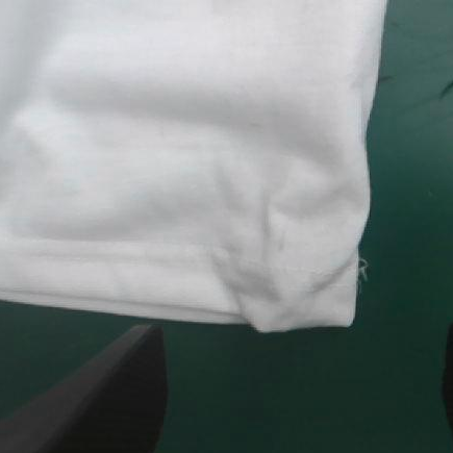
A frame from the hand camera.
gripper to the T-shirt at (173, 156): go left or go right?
left
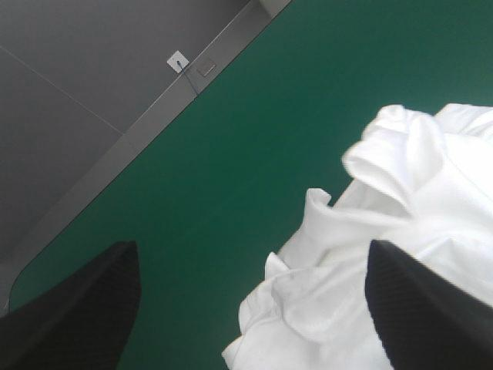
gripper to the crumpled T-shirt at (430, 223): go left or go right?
right
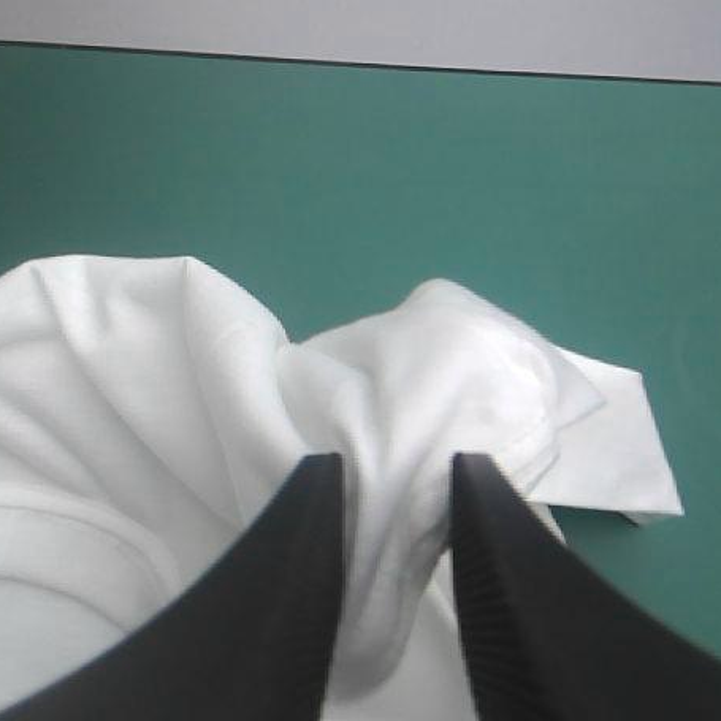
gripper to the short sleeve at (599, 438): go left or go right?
right
